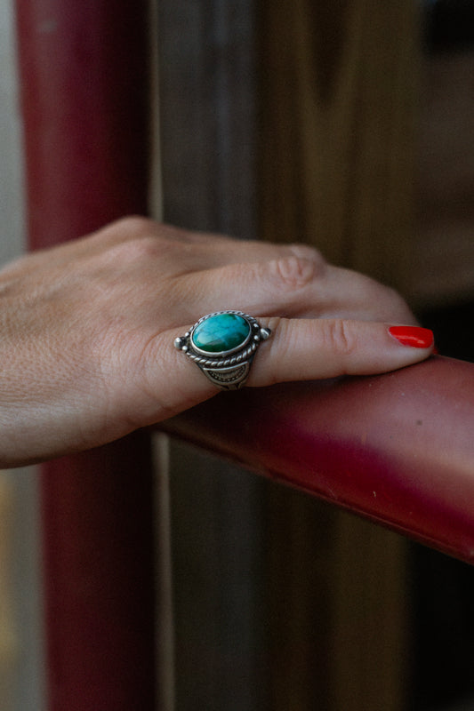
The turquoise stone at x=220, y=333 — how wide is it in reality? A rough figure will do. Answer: Roughly 1 cm
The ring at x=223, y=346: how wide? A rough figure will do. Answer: Roughly 2 cm
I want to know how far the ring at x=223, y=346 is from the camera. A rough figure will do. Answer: Roughly 29 cm
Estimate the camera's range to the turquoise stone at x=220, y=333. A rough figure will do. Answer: Roughly 29 cm
